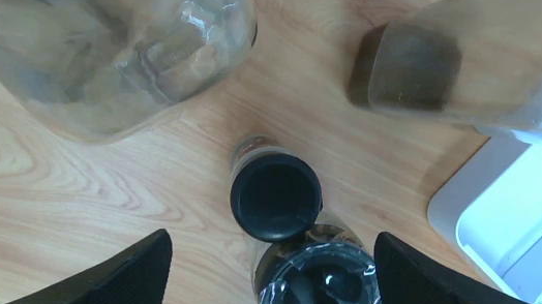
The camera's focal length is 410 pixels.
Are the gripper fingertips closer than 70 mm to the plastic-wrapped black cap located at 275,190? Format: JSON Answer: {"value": true}
